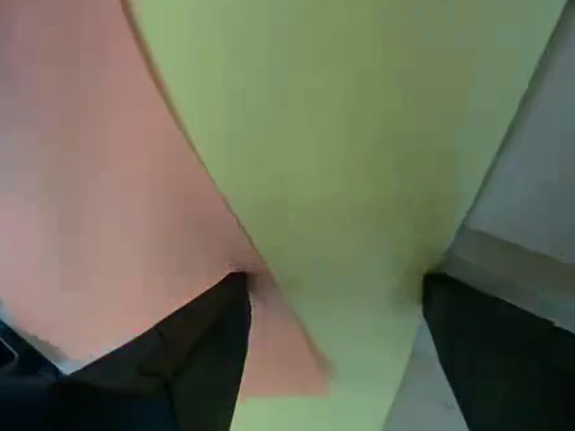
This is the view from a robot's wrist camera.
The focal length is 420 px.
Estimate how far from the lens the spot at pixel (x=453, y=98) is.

about 68 mm

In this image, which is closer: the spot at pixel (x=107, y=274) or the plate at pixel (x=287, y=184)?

not visible

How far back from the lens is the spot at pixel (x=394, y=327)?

about 92 mm

